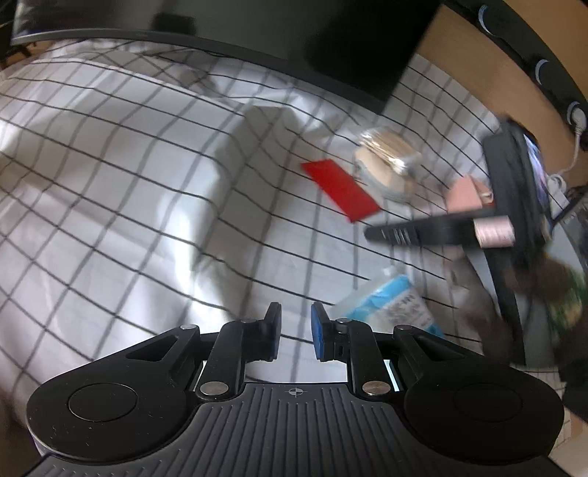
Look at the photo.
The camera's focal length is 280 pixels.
When the spot at (238, 144) and the spot at (500, 137) are compared by distance to the camera, the closer is the spot at (500, 137).
distance from the spot at (218, 249) to the spot at (456, 202) is roughly 38.4 centimetres
The spot at (218, 249) is at a depth of 21.1 centimetres.
